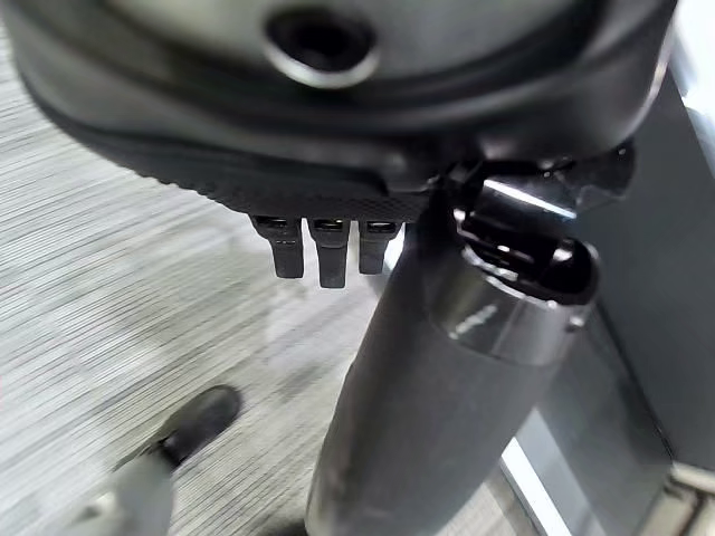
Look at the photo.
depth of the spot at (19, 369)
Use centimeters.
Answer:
48.7 cm.
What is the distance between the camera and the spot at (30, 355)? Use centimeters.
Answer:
49.4 cm.
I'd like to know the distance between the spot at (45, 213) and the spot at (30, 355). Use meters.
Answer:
0.214 m.
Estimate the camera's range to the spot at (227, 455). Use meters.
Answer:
0.567 m.
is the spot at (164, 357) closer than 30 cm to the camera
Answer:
No.
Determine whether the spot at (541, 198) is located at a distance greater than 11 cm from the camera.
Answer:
No.
